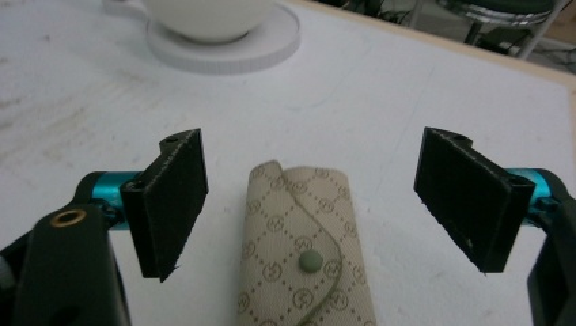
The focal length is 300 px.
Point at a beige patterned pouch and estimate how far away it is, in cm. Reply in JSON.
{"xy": [303, 287], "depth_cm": 12.2}
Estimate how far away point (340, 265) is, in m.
0.127
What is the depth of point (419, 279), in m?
0.156
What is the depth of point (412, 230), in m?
0.175
